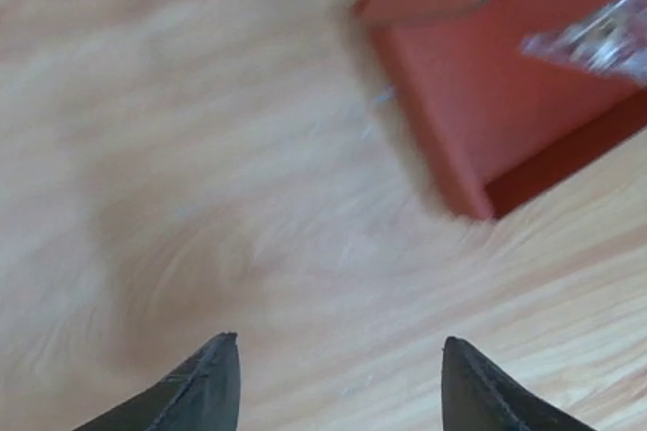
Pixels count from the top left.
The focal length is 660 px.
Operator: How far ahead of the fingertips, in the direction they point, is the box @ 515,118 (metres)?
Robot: About 0.114m.
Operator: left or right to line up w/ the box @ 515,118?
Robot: Right!
